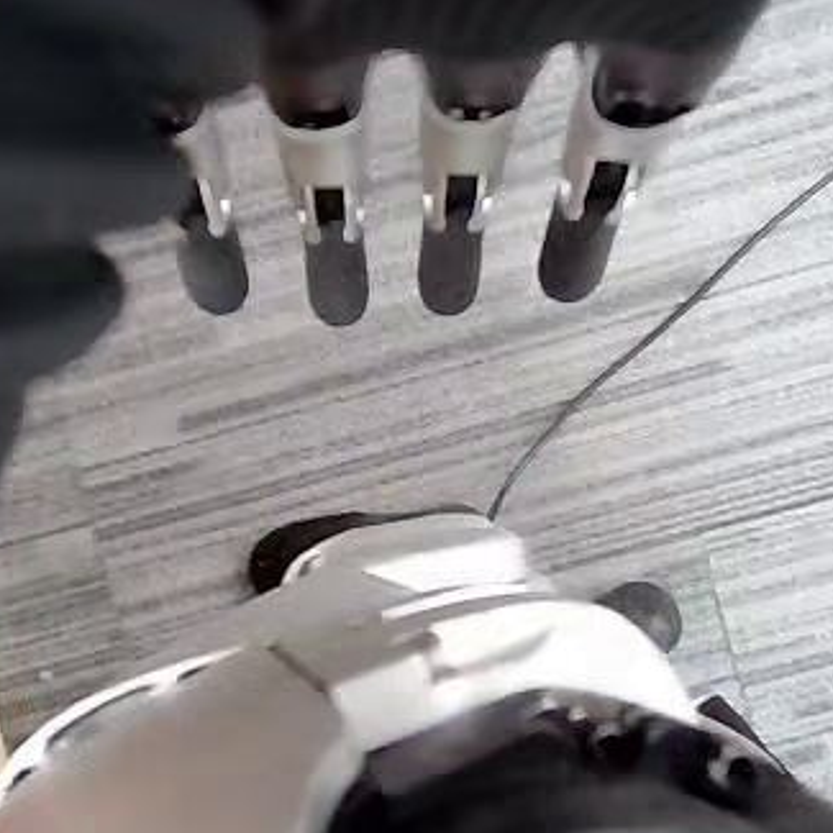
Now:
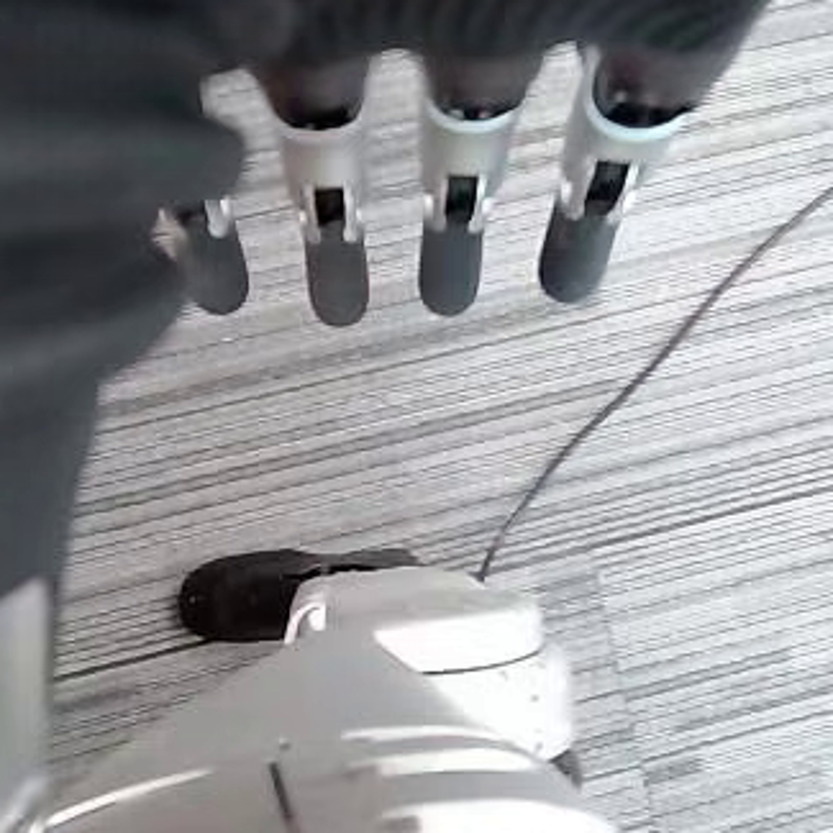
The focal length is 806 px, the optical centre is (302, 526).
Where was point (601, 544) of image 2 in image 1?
[711, 528]
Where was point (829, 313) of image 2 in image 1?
out of view
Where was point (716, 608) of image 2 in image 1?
out of view
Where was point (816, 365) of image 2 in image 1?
out of view
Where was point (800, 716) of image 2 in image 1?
out of view
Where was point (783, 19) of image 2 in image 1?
out of view
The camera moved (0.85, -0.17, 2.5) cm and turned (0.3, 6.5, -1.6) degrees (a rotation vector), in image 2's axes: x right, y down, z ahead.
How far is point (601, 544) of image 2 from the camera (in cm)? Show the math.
In image 1: (711, 528)
Lens distortion: small
Corrected for the turn = (711, 528) rotated by (-0.3, -6.5, 1.6) degrees = (602, 542)
Disparity in y = 542 - 544 = -2 px, too small to triangulate
Estimated depth ≈ 59.9 cm
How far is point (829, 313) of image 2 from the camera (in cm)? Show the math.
In image 1: out of view, so can't triangulate
Estimated depth ≈ 60.0 cm
